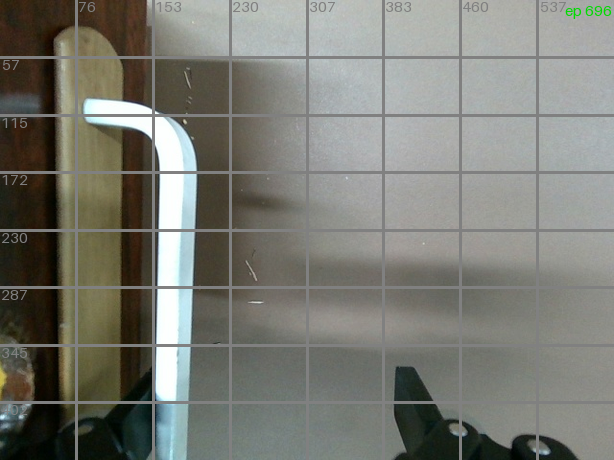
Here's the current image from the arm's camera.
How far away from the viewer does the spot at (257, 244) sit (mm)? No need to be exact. 269 mm
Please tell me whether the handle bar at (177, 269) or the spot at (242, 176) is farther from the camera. The spot at (242, 176)
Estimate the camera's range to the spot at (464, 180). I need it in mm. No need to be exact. 245 mm
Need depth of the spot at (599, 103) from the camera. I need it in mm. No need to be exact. 228 mm
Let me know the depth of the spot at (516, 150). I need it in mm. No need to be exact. 238 mm
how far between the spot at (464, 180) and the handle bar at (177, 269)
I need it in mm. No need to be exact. 197 mm
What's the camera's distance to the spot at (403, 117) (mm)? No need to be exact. 244 mm
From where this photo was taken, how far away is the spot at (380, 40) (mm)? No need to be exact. 239 mm
